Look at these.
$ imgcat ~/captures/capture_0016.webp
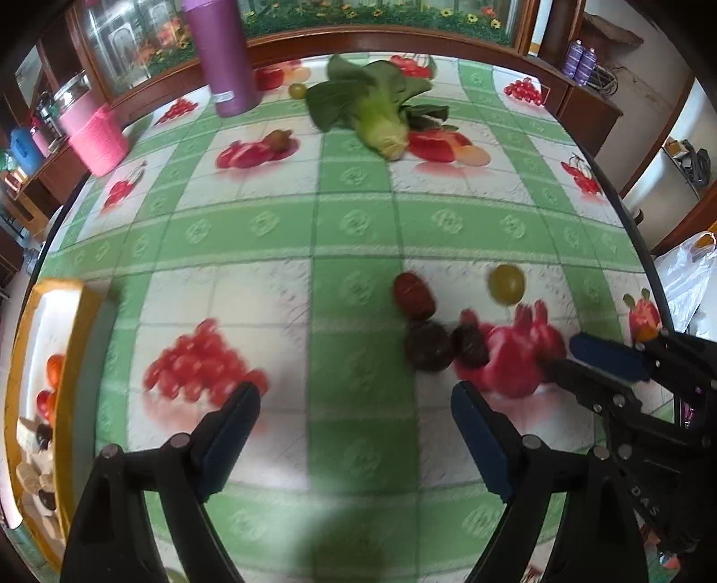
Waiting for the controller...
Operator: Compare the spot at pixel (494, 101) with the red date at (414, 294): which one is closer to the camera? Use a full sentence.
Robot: Between the spot at pixel (494, 101) and the red date at (414, 294), the lens is nearest to the red date at (414, 294).
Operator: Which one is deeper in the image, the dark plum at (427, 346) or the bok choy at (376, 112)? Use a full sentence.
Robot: When the bok choy at (376, 112) and the dark plum at (427, 346) are compared by camera distance, the farther is the bok choy.
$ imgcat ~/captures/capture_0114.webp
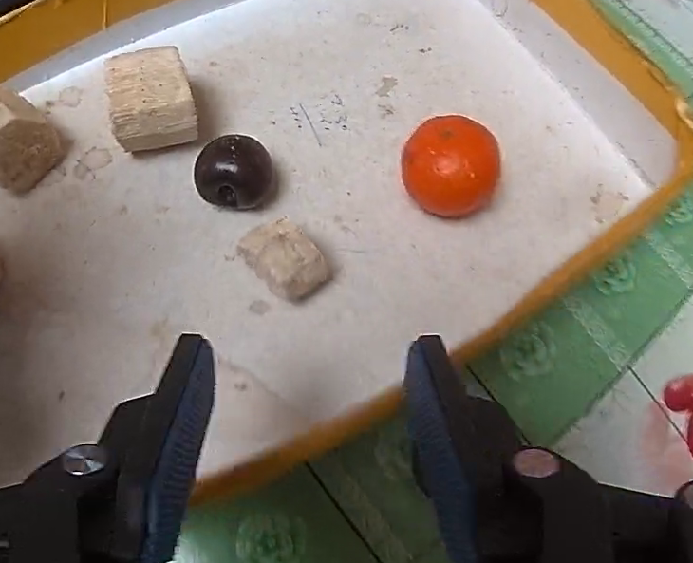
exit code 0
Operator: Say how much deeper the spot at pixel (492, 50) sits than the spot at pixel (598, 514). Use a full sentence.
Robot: The camera's distance to the spot at pixel (492, 50) is greater than its distance to the spot at pixel (598, 514) by 16.7cm.
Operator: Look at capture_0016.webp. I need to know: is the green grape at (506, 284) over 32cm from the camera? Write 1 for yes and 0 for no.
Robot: 0
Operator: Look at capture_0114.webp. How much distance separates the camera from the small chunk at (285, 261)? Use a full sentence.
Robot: The camera sees the small chunk at (285, 261) at a depth of 17.3cm.
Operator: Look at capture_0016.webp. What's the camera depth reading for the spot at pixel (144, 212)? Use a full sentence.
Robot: The spot at pixel (144, 212) appears at a camera distance of 20.5cm.
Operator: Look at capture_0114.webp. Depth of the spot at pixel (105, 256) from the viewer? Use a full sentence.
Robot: The camera sees the spot at pixel (105, 256) at a depth of 19.2cm.
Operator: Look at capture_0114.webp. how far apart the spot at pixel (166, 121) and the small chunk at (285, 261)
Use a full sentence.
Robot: Between the spot at pixel (166, 121) and the small chunk at (285, 261), the distance is 6.8cm.
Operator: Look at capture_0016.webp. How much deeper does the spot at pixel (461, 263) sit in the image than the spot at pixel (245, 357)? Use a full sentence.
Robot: The additional distance from the camera to the spot at pixel (461, 263), beyond the spot at pixel (245, 357), is 2.3cm.
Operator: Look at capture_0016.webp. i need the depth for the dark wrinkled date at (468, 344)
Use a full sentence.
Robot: The dark wrinkled date at (468, 344) appears at a camera distance of 13.6cm.
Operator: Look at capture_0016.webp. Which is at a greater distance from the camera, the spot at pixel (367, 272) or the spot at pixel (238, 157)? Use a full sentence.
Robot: Of the spot at pixel (367, 272) and the spot at pixel (238, 157), the camera is farther from the spot at pixel (238, 157).
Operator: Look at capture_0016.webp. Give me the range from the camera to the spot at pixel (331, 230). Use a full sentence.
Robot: In camera coordinates, the spot at pixel (331, 230) has a depth of 18.3cm.
